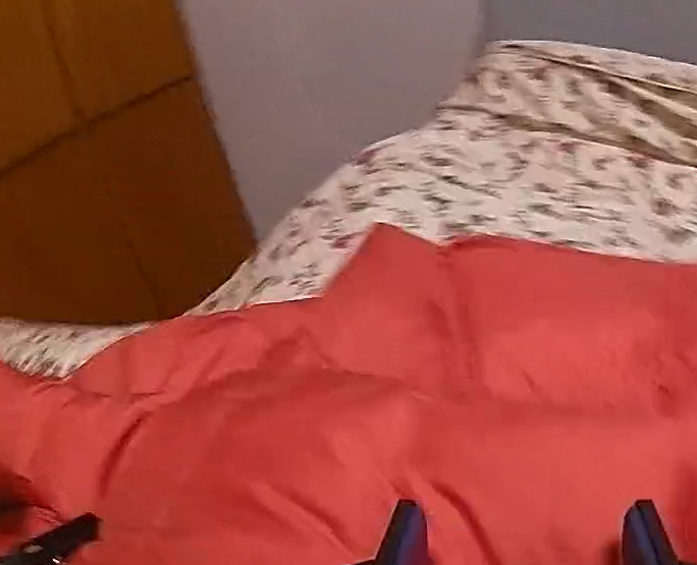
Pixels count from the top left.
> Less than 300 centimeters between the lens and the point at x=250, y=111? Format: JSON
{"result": true}
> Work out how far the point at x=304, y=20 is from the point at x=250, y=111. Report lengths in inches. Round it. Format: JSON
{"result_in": 12}
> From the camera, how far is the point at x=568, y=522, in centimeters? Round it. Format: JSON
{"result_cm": 15}
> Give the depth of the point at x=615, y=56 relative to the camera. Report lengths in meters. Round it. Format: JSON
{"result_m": 0.71}
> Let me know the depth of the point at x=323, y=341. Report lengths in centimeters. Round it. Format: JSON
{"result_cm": 30}
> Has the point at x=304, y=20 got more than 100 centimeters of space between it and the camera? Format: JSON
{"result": true}
